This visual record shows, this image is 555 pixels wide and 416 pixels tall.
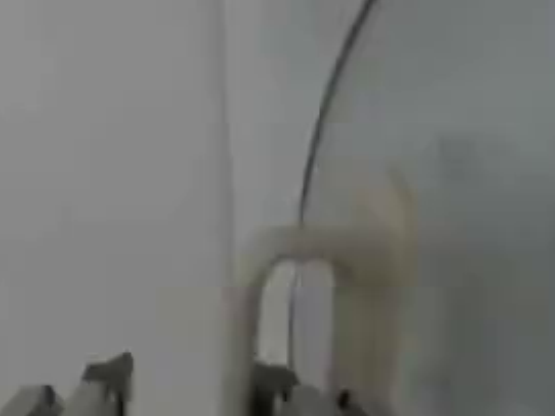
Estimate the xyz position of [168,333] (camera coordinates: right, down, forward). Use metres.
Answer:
(-0.083, 0.095, 0.509)

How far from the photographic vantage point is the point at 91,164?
1.552ft

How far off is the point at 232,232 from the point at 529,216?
0.313 meters

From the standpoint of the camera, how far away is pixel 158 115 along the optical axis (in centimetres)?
48.7

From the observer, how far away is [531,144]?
219 millimetres

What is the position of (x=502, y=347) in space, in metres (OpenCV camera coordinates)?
(0.073, 0.046, 0.240)

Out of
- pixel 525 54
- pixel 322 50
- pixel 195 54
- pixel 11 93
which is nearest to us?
pixel 525 54

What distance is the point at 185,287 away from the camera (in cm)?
50.9

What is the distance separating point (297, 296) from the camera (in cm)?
41.2

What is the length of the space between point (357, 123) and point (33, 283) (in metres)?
0.275

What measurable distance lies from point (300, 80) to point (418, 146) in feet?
0.385

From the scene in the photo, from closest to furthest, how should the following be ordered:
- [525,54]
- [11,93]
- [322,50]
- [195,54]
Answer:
[525,54] → [322,50] → [11,93] → [195,54]

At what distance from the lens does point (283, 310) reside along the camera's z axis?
1.442ft

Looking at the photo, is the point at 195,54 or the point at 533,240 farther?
the point at 195,54

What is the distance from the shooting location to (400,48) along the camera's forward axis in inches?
11.01

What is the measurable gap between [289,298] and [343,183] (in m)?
0.119

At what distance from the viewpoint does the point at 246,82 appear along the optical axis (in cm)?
45.9

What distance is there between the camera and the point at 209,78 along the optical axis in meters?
0.496

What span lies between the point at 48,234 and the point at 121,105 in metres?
0.107

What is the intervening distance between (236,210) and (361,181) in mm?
204

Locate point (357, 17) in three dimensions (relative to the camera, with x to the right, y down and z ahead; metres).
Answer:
(0.034, -0.084, 0.307)

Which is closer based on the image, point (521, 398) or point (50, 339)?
point (521, 398)

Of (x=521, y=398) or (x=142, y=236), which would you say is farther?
(x=142, y=236)
